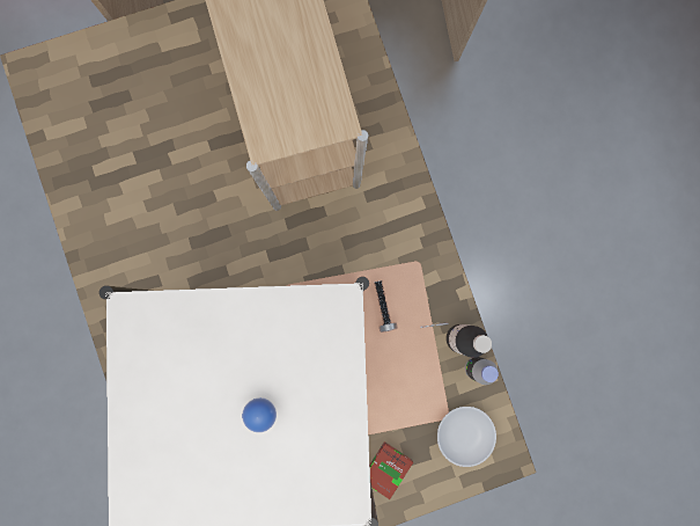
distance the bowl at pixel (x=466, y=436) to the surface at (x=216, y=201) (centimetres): 71
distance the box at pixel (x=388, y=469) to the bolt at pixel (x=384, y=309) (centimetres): 32
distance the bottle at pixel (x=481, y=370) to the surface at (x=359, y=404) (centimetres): 48
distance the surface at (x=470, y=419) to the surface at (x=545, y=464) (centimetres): 79
